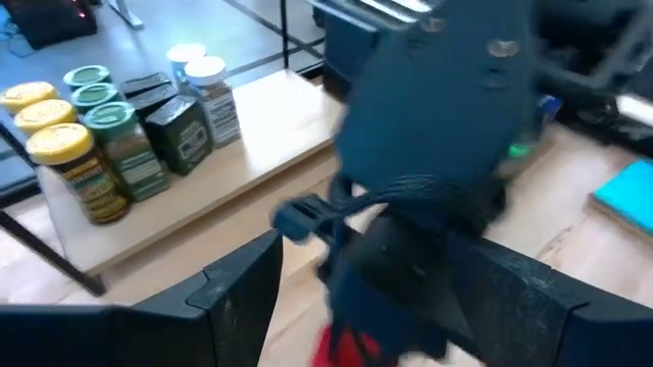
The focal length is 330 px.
The gripper must shift which way to line up with the white-capped jar at column 205, row 69, left or right?
1. left
2. right
=> 1
Quick check: fingertips to the white-capped jar at column 205, row 69, along the approach axis, how far?
1. 19.0 cm
2. 52.3 cm
3. 31.5 cm
=> 3
How far up or down in the gripper frame must the TCP shift to be aligned with the white-capped jar at column 205, row 69?
1. down: 5.2 cm
2. up: 5.2 cm
=> 2
